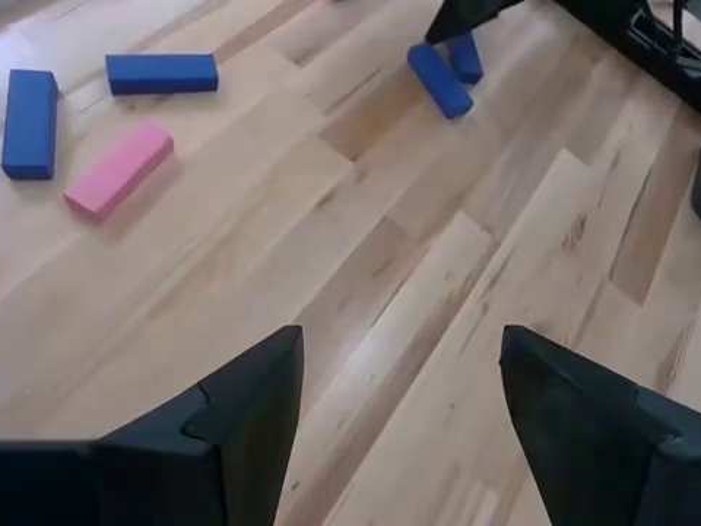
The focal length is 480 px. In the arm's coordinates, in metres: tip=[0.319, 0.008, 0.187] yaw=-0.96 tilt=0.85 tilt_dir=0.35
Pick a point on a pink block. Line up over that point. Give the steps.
Pink block: at (105, 184)
Where the gripper would land: (287, 442)
Offset right in the image ≈ -0.128 m
Offset up in the image ≈ 0.146 m
Image right, in the arm's axes = (cos(yaw), sin(yaw)) = (cos(-0.96), sin(-0.96)) = (0.574, -0.819)
Image up, in the arm's axes = (-sin(yaw), cos(yaw)) = (0.819, 0.574)
Move = offset right * image right + offset up * image up = -0.128 * (0.574, -0.819) + 0.146 * (0.819, 0.574) = (0.046, 0.189) m
Target = tip + move = (0.319, 0.008) + (0.046, 0.189) = (0.365, 0.197) m
Distance to move = sqrt(0.046^2 + 0.189^2) = 0.195 m
Lined up before the move (within 0.02 m)? 0.195 >= 0.02, so no
